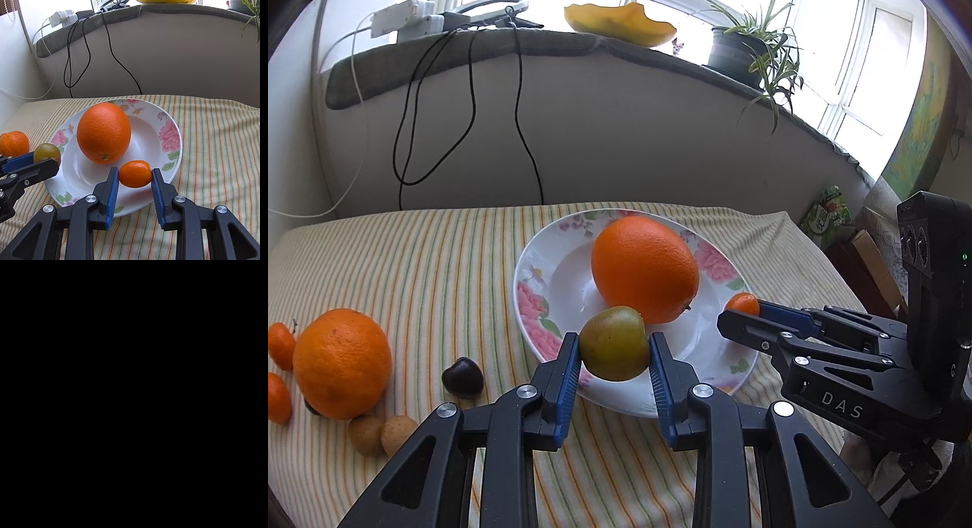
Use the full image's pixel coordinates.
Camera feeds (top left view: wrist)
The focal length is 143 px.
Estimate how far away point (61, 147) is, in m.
0.189
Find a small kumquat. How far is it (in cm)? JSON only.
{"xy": [135, 174], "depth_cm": 11.0}
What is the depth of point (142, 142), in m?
0.189
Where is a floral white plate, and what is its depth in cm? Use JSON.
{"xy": [155, 127], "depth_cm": 18.6}
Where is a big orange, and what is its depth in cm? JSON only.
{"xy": [104, 132], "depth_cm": 14.0}
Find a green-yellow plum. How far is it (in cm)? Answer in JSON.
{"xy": [47, 153], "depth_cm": 12.5}
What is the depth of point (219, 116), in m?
0.203
